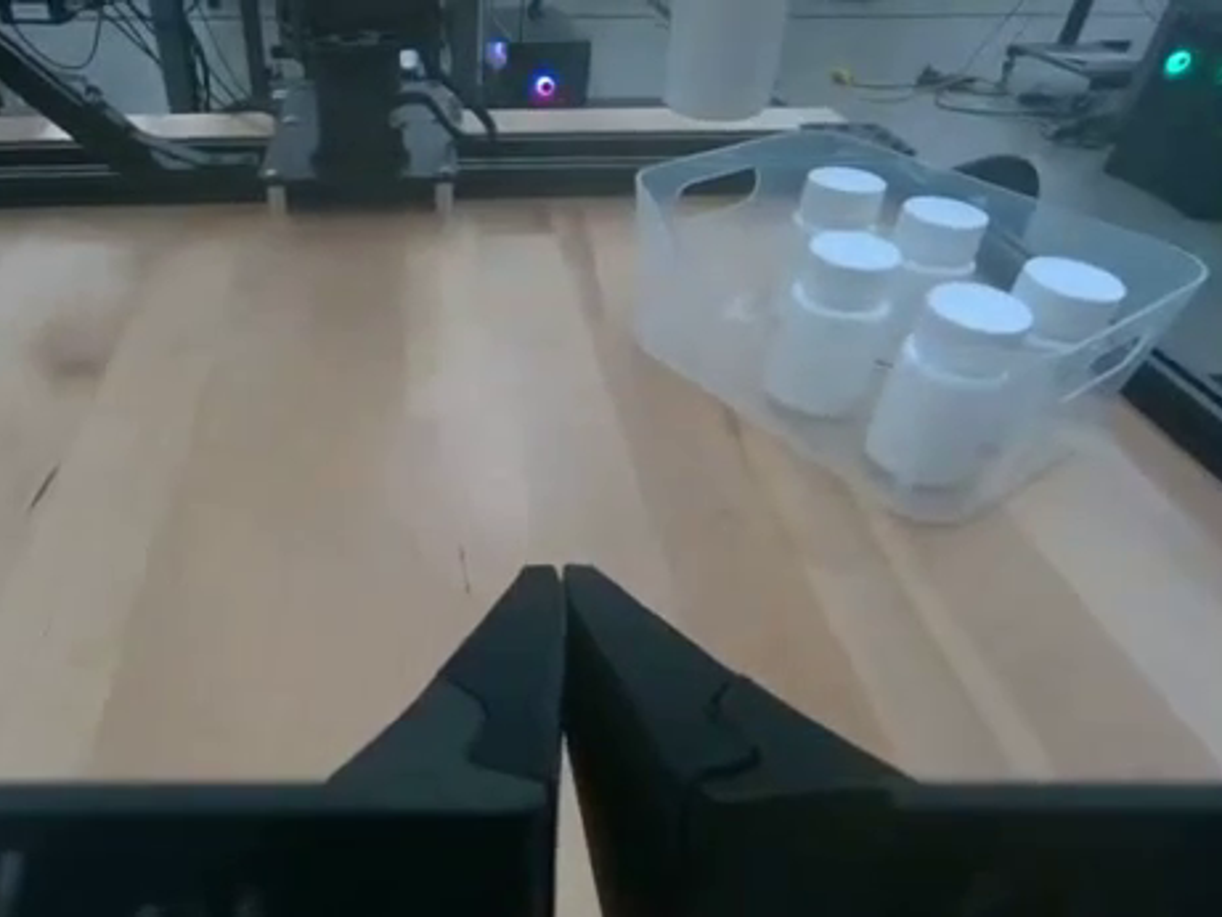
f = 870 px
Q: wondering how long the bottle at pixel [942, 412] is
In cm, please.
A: It's 7.8 cm long.
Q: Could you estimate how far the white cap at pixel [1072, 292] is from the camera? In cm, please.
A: Roughly 32.5 cm.
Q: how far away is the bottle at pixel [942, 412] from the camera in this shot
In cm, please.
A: That's 32.1 cm.
